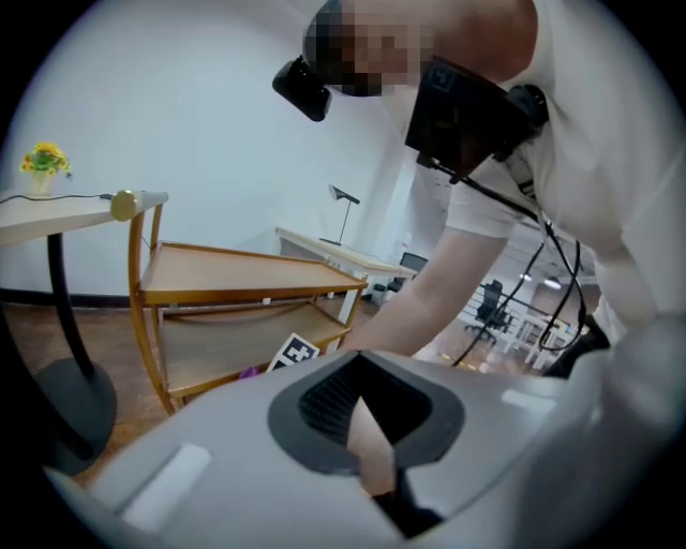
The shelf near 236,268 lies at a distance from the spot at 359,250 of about 1.9 meters.
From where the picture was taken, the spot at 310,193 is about 1.4 meters away.
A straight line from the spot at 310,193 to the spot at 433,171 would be 3.0 meters long.
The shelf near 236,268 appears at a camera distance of 0.3 meters.
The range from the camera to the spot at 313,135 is 1.2 meters.
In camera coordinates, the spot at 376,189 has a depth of 2.0 meters.
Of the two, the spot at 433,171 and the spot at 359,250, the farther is the spot at 433,171.
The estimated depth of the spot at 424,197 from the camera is 3.3 meters.
